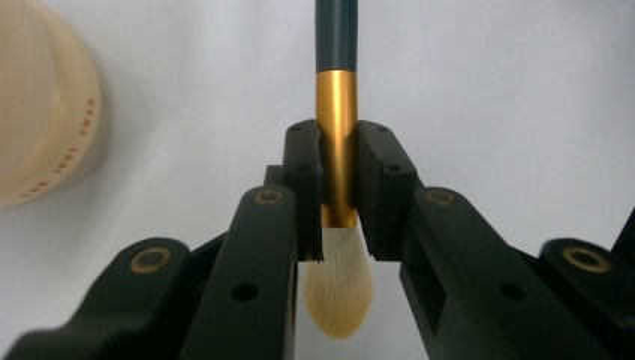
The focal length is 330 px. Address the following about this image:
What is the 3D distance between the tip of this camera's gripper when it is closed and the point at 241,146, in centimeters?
8.2

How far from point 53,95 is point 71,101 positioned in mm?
11

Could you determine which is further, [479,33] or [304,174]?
[479,33]

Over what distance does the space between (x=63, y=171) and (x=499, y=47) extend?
24.1 cm

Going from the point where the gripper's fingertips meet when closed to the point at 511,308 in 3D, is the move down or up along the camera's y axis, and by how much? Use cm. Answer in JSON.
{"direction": "down", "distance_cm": 2.4}

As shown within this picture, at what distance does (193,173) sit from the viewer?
0.171 m

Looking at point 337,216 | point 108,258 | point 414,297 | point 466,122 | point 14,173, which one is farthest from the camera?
point 466,122

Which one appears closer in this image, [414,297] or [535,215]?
[414,297]

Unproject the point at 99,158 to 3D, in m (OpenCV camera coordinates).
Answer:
(-0.112, -0.011, 0.166)

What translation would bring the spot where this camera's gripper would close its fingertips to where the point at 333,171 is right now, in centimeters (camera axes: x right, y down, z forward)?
(0.0, 0.2, -0.2)

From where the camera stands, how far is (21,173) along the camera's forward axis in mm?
131

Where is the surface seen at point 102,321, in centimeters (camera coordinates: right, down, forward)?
(-3.2, 2.1, 4.8)

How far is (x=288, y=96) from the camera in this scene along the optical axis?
17.8 cm

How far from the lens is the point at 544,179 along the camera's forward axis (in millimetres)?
192

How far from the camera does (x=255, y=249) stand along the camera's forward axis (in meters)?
0.062

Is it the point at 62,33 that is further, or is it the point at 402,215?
the point at 62,33

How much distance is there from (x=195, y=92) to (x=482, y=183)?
16.9cm

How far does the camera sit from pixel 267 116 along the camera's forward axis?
0.176m

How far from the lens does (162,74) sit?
17.1cm

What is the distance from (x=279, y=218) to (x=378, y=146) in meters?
0.038

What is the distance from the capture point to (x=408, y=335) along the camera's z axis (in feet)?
0.592

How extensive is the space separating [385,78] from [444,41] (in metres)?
0.042

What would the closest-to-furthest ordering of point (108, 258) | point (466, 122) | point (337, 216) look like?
point (337, 216), point (108, 258), point (466, 122)

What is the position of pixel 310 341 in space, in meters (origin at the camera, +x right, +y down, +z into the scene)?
(-0.004, 0.087, 0.175)

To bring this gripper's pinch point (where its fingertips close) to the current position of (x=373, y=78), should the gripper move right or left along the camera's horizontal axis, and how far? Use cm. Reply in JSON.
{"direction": "right", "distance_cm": 2.7}

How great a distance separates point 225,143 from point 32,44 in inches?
3.29

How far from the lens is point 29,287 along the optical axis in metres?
0.161
